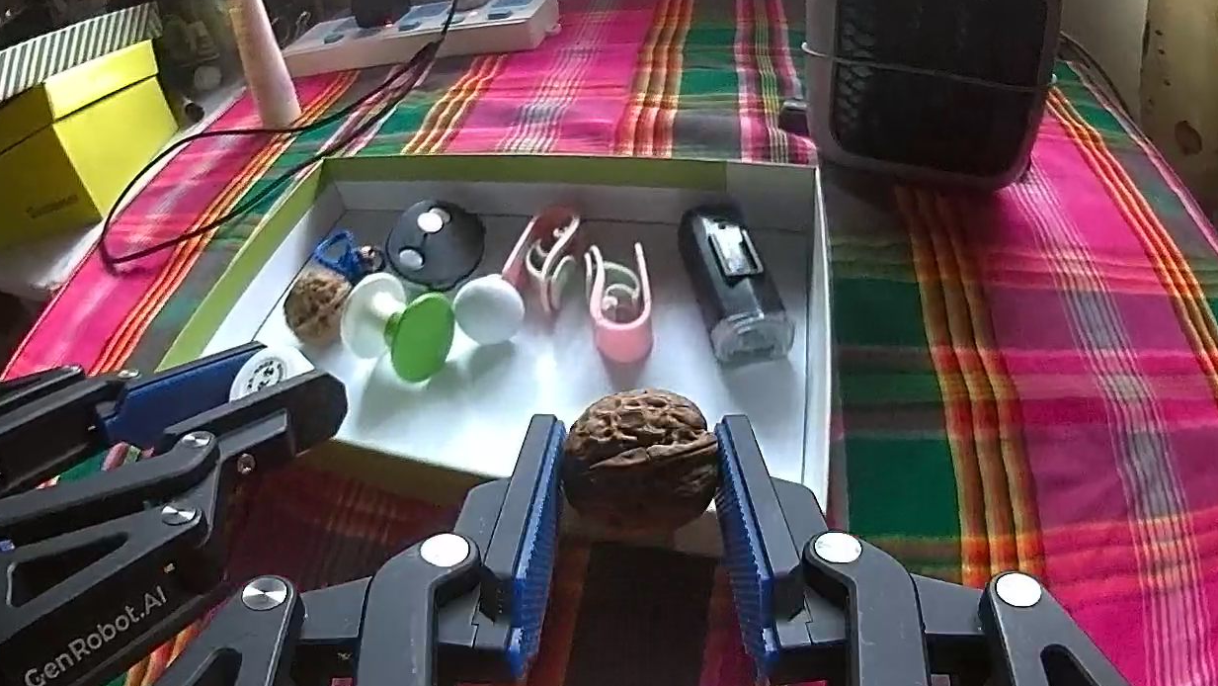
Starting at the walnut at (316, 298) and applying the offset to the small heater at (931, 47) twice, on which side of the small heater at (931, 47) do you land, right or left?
Right.
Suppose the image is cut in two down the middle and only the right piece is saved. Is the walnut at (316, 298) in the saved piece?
No.
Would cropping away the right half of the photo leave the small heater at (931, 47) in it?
No.
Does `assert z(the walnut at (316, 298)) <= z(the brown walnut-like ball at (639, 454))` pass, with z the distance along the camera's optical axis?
No.
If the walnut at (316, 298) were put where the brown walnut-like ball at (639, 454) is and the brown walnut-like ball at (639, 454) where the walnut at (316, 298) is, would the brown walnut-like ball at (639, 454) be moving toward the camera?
No.
